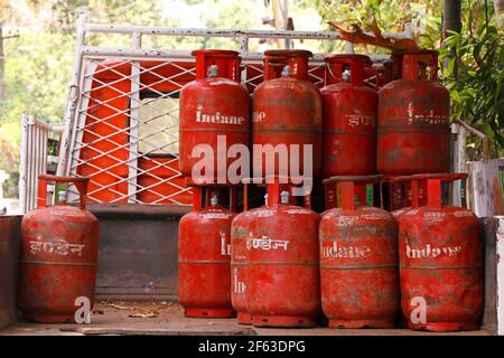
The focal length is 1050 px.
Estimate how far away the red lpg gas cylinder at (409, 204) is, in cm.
654.7
